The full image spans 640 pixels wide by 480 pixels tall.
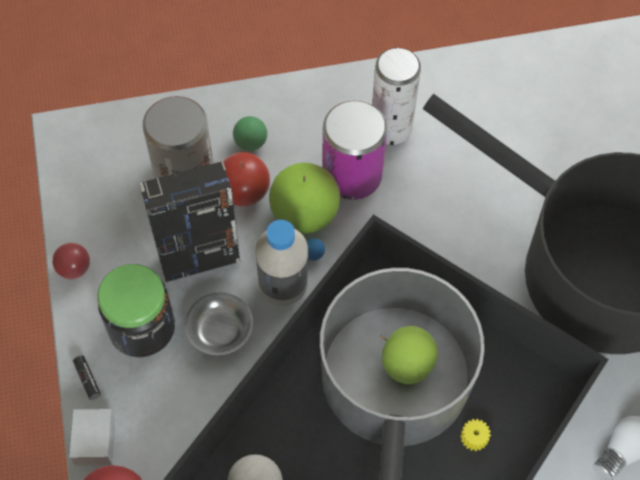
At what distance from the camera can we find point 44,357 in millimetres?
2034

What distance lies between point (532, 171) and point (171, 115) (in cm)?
41.1

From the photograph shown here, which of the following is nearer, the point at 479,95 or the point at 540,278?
the point at 540,278

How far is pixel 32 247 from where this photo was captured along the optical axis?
2140 mm

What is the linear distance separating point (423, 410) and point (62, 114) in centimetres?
58.6

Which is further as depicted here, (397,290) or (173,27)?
(173,27)

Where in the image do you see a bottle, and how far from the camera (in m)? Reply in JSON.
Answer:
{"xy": [282, 264], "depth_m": 1.191}

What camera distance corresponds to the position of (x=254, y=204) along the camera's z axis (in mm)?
1335

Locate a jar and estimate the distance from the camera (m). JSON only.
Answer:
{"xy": [136, 310], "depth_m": 1.164}

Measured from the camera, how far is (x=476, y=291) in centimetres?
122.0

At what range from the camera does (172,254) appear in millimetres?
1232

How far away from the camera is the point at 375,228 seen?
1.25 metres

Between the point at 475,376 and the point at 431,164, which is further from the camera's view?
the point at 431,164

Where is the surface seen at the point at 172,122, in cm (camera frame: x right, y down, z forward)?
(-16.8, -13.3, 125.8)

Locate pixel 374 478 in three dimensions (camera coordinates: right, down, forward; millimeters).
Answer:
(58, 254, 1177)

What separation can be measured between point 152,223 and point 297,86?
34.6cm

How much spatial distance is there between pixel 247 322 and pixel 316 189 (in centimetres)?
17.0

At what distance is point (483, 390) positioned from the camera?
122.4cm

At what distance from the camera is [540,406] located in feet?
3.99
